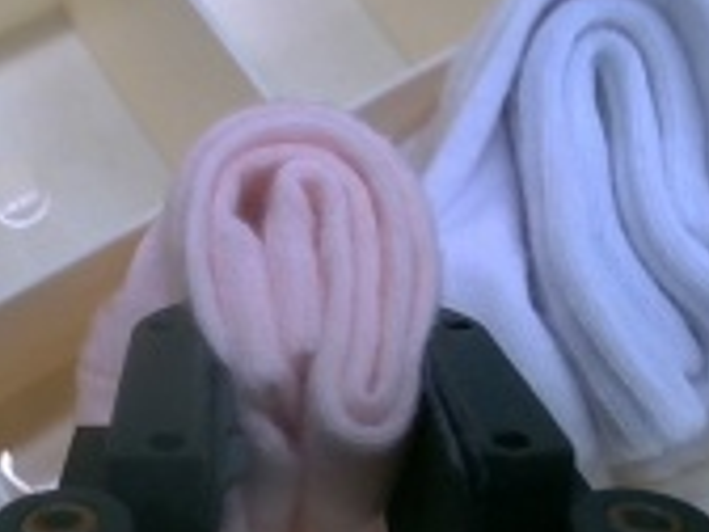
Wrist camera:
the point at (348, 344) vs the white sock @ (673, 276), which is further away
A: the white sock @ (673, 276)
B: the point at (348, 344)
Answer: A
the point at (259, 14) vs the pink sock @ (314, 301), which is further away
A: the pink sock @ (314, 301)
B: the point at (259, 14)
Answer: B
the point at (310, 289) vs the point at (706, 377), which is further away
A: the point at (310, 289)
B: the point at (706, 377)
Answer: B
